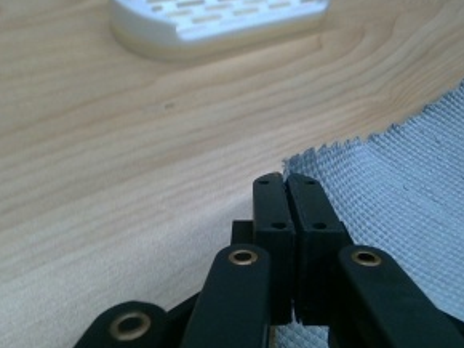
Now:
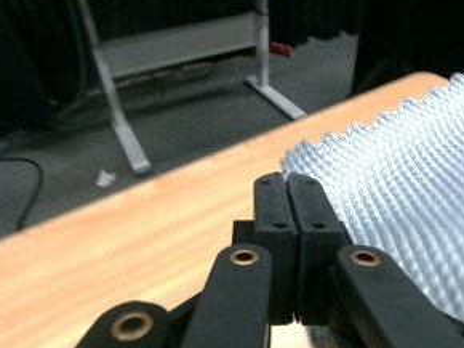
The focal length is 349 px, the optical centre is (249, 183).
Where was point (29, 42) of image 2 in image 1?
out of view
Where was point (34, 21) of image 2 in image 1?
out of view
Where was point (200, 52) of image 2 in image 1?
out of view
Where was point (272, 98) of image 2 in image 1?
out of view
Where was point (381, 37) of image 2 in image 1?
out of view
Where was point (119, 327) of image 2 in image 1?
on the gripper
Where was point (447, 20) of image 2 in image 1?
out of view
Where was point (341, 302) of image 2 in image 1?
on the gripper
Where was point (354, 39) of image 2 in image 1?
out of view
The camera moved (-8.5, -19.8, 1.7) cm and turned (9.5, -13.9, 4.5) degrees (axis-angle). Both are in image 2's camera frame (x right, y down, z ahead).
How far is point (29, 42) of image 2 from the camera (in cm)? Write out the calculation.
In image 1: out of view, so can't triangulate
Depth ≈ 148.9 cm
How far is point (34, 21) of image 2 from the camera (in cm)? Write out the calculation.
In image 1: out of view, so can't triangulate
Depth ≈ 145.8 cm
